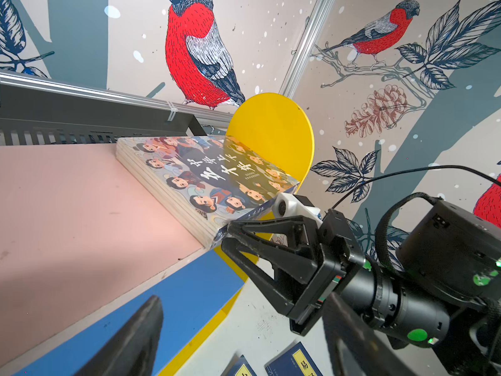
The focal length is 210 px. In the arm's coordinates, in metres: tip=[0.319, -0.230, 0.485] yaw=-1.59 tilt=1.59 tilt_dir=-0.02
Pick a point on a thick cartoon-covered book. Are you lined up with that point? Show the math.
Thick cartoon-covered book: pixel (202, 175)
Going straight down, the gripper lands: below the image
Gap right in the image ≈ -0.035 m
Gap up in the image ≈ 0.177 m
Image right, in the arm's axes = (cos(yaw), sin(yaw)) = (cos(-1.59), sin(-1.59)) = (-0.019, -1.000)
Image up, in the arm's axes = (-sin(yaw), cos(yaw)) = (1.000, -0.019)
Move = gap right × image right + gap up × image up = -0.035 × (-0.019, -1.000) + 0.177 × (1.000, -0.019) = (0.178, 0.032) m
New position = tip + move = (0.319, -0.230) + (0.178, 0.032) = (0.497, -0.198) m
Length of the move = √(0.178² + 0.032²) = 0.181 m
Lined up (within 0.02 m)? 0.181 ≥ 0.02, so no
